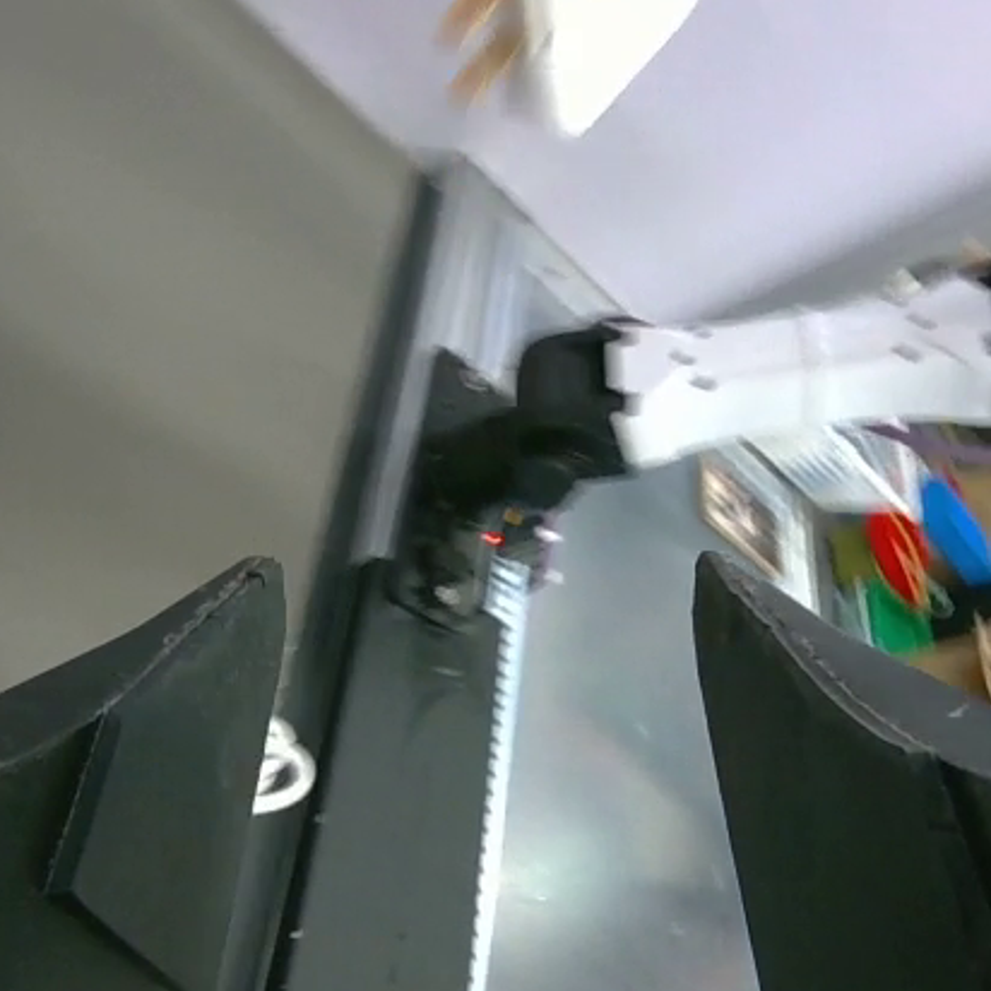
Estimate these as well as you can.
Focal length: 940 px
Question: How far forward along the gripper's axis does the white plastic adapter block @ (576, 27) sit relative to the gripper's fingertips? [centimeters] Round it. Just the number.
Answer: 9

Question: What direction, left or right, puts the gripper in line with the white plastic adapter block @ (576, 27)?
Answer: right

